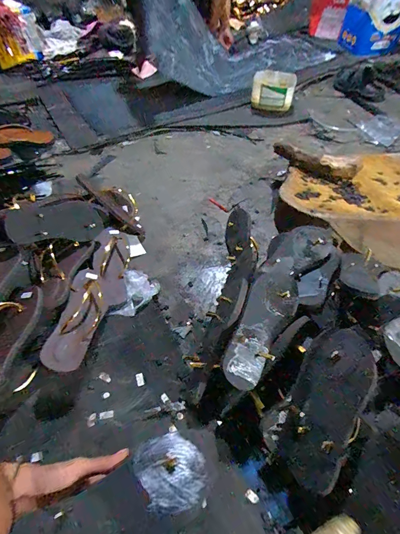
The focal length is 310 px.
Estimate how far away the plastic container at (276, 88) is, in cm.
134.6
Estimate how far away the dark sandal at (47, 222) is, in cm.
70.9
